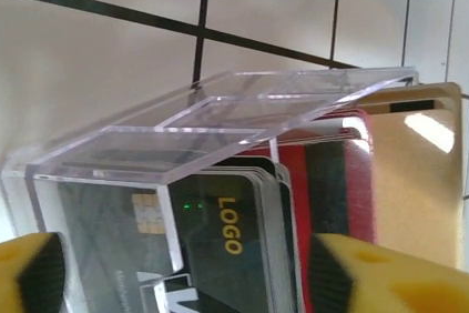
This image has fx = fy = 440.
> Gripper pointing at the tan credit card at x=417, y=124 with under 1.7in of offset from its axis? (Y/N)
N.
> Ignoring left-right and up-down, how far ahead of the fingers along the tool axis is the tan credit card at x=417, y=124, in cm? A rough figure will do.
Around 5cm.
